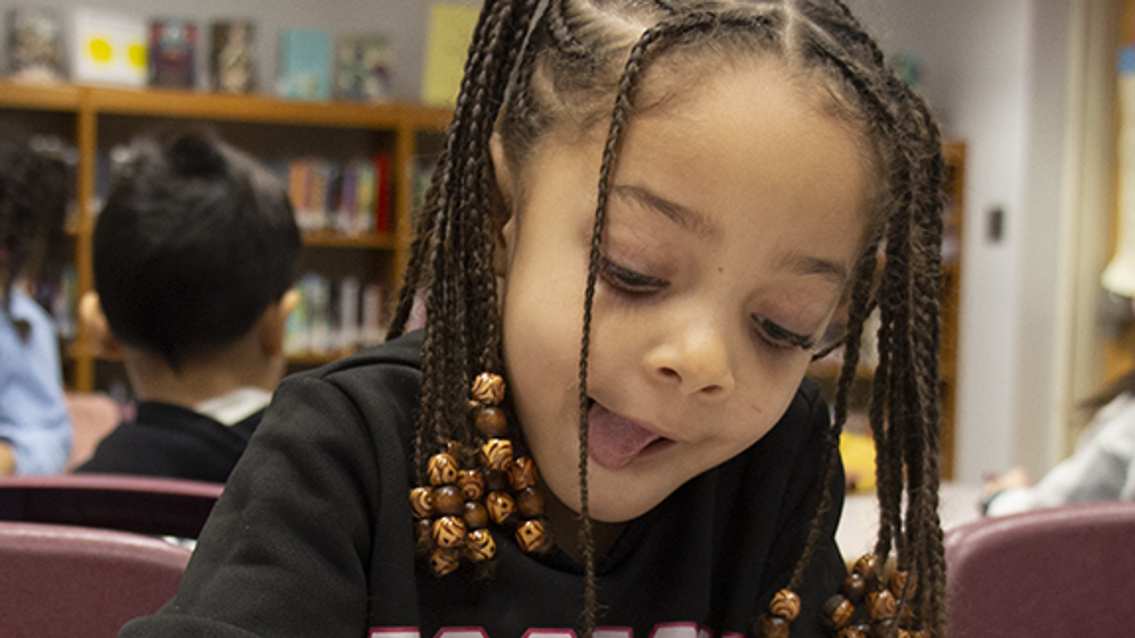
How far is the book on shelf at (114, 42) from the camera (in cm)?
572.3
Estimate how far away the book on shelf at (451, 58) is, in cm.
575.0
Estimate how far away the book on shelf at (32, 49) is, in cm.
568.8
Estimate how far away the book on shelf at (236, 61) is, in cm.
590.2
